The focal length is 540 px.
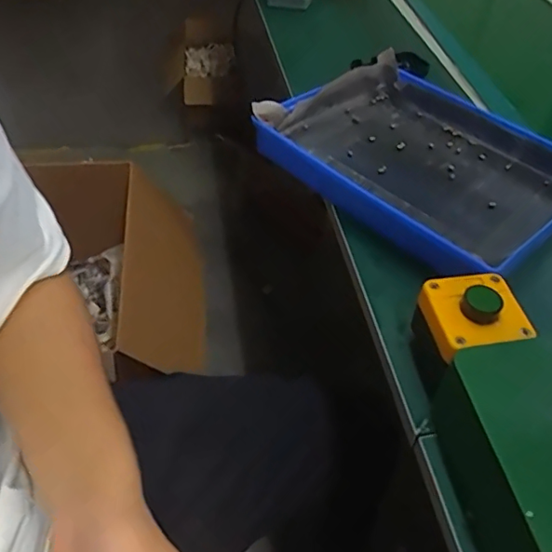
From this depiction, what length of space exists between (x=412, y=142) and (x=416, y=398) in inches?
13.71

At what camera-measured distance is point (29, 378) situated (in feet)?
1.330

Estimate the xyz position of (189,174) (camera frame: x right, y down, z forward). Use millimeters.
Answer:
(-280, -334, 1799)

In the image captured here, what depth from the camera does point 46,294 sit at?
432 millimetres

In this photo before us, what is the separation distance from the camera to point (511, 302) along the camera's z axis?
390mm

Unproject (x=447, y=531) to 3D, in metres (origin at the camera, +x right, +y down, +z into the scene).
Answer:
(0.111, 0.165, 0.339)

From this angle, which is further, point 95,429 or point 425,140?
point 425,140

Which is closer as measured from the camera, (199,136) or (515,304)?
(515,304)

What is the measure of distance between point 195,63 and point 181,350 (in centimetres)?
126.5

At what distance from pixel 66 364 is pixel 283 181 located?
115.8 cm

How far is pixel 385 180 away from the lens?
0.582m

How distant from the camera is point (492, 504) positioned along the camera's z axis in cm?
31.7

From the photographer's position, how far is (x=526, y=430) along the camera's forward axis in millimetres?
314

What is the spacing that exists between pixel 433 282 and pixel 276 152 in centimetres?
26.8

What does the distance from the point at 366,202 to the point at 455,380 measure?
0.225 meters

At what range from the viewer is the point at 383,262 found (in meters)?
0.506

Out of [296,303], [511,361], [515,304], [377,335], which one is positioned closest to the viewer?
[511,361]

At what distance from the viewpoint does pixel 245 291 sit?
150.4 cm

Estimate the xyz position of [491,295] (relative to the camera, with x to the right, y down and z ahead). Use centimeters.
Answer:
(16.0, 1.4, 38.3)

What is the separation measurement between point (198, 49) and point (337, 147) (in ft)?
5.515

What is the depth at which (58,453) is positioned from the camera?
0.369m

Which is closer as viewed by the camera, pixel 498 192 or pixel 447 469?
pixel 447 469

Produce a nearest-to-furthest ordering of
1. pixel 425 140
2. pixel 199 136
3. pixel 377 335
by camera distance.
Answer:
1. pixel 377 335
2. pixel 425 140
3. pixel 199 136
